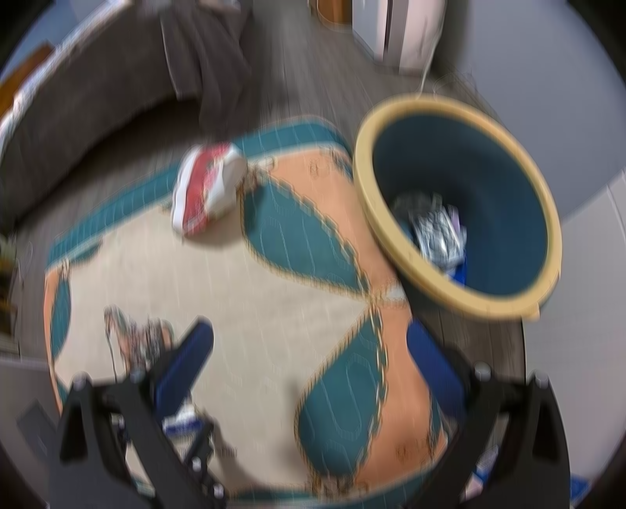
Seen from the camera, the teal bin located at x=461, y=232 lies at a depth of 321 mm.
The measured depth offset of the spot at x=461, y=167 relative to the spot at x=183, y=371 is 213 mm.
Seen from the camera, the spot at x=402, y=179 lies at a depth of 338 mm.
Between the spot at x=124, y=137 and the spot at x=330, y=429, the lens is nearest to the spot at x=330, y=429.
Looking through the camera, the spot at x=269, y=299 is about 189 mm away.
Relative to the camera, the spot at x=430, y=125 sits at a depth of 242 mm.
